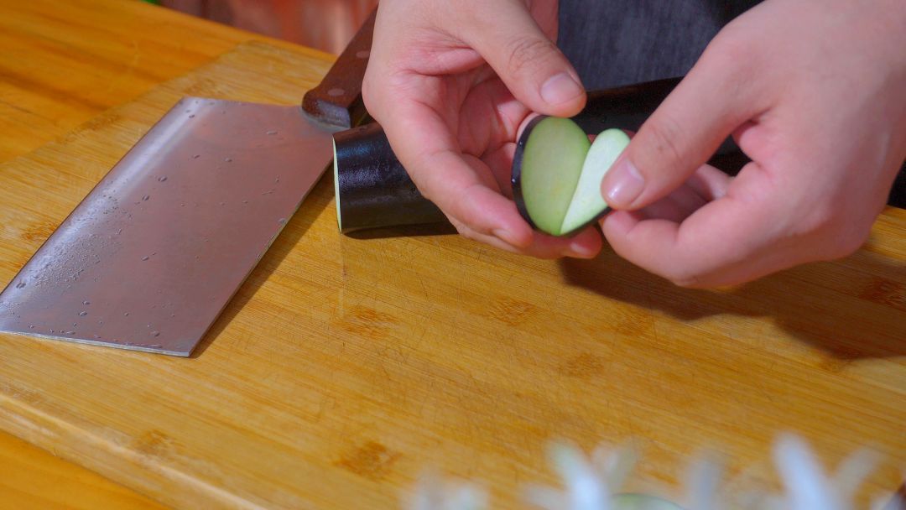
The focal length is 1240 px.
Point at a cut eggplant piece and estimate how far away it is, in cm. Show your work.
Pixel: (563, 174)
Edges: (542, 231), (579, 127)
Size in the image = sqrt((579 - 542)^2 + (231 - 127)^2) = 110 px
Real size: about 4.3 cm
Distance = focal length * real size / size in the image = 1240 * 4.3 / 110 = 48.5 cm
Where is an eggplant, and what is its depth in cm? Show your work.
Pixel: (403, 201)
Edges: (337, 194), (732, 143)
Size in the image = sqrt((732 - 337)^2 + (194 - 143)^2) = 398 px
Real size: about 17.6 cm
Distance = focal length * real size / size in the image = 1240 * 17.6 / 398 = 54.8 cm
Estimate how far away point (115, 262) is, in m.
0.529
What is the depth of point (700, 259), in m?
0.459
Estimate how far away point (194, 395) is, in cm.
48.4
